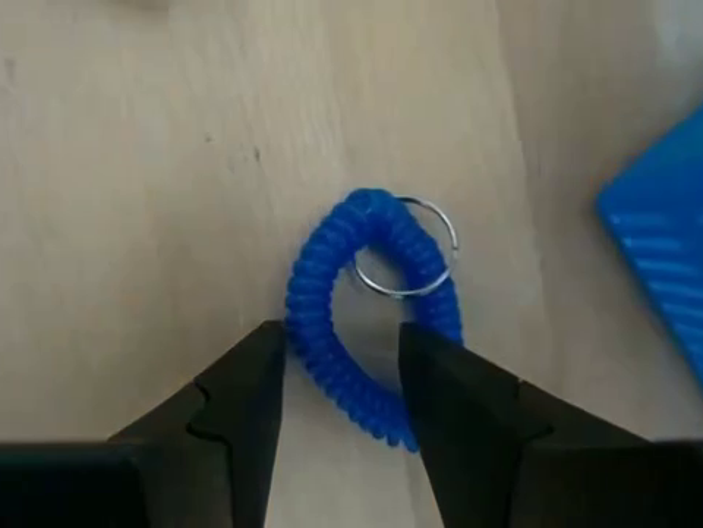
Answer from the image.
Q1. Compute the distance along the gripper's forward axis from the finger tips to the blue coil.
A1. Approx. 7 mm.

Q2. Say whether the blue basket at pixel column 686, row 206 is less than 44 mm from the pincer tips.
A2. No.

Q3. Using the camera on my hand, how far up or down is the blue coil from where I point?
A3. Up: 27 mm.

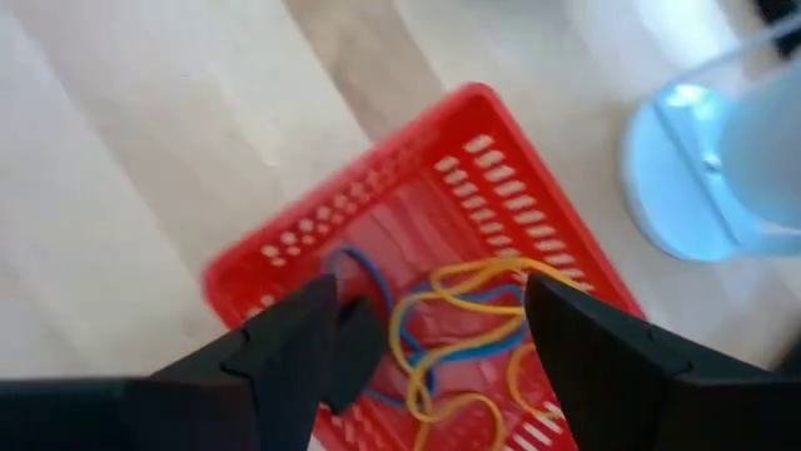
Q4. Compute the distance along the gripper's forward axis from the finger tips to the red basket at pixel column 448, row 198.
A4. Approx. 86 mm.

